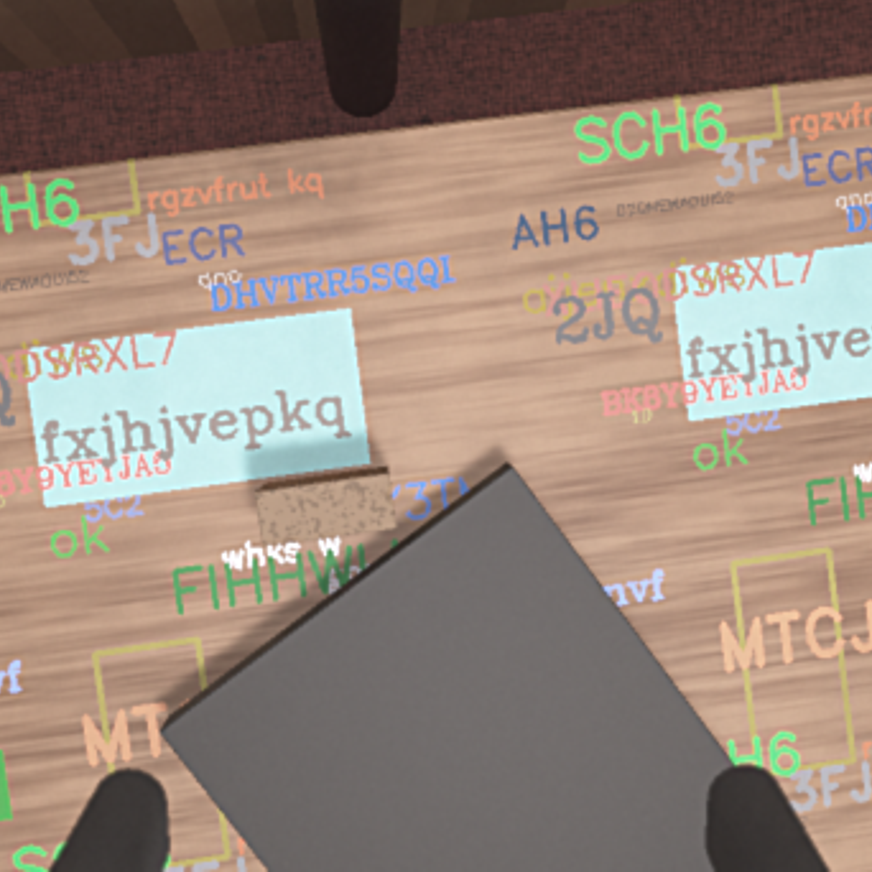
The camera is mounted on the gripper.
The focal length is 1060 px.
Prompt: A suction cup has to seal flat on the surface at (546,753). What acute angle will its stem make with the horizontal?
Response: 90°.

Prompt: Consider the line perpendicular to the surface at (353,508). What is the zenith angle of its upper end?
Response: 0°.

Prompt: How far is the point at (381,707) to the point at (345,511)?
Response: 3.9 in.

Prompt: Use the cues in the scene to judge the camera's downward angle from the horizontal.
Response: 86°.

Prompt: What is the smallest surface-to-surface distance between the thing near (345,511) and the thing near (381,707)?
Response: 0.5 in.

